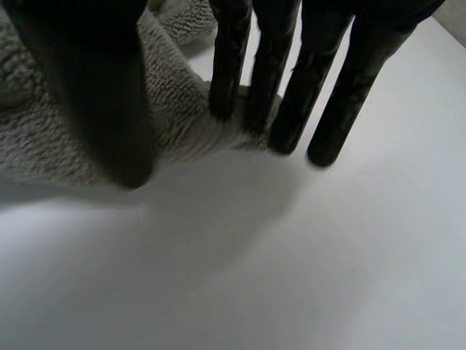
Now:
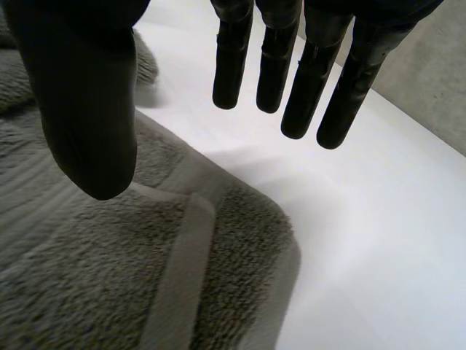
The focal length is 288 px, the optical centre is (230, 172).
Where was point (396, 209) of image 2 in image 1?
[406, 136]
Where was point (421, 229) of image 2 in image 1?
[427, 157]
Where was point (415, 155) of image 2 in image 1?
[443, 80]
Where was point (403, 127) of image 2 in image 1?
[438, 47]
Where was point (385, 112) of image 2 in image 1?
[421, 29]
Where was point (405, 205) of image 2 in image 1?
[416, 132]
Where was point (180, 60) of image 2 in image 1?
out of view
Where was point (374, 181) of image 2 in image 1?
[389, 105]
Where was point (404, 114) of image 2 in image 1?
[444, 31]
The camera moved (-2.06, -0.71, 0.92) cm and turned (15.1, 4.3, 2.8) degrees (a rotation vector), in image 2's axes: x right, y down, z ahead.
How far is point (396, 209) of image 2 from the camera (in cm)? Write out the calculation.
In image 1: (406, 136)
Lens distortion: small
Without the rotation = (406, 136) rotated by (-15.1, -4.3, -2.8) degrees = (377, 205)
Shift in x = 377 − 396 = -19 px
Pixels from centre = 377 − 230 = 147 px
Depth = (focal length × move right − pixels from centre × move ahead) / shift = (288 × (-2.06) − 147 × 0.92) / (-19) = (-593.28 − 135.24) / (-19) = -728.52 / (-19) = 38.3 cm
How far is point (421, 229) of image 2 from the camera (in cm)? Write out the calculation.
In image 1: (427, 157)
Lens distortion: small
Without the rotation = (427, 157) rotated by (-15.1, -4.3, -2.8) degrees = (401, 224)
Shift in x = 401 − 421 = -20 px
Pixels from centre = 401 − 230 = 171 px
Depth = (focal length × move right − pixels from centre × move ahead) / shift = (288 × (-2.06) − 171 × 0.92) / (-20) = (-593.28 − 157.32) / (-20) = -750.6 / (-20) = 37.5 cm
